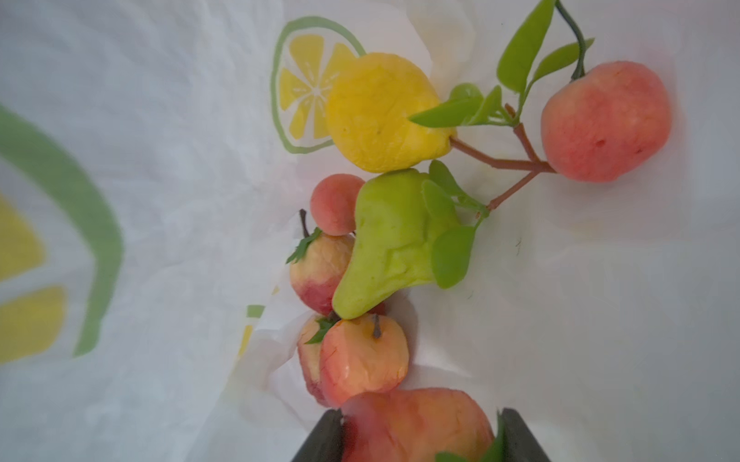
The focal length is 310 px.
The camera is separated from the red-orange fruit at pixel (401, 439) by 8.0 cm.
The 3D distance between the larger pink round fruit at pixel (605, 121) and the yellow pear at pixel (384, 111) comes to 7.8 cm.
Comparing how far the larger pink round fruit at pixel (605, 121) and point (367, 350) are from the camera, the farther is point (367, 350).
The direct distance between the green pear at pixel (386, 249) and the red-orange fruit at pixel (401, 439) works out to 7.4 cm.
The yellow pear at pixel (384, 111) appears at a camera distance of 12.7 cm.
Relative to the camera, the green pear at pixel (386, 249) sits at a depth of 14.0 cm.
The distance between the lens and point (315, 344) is 19.1 cm.
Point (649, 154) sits 9.8 cm from the camera.
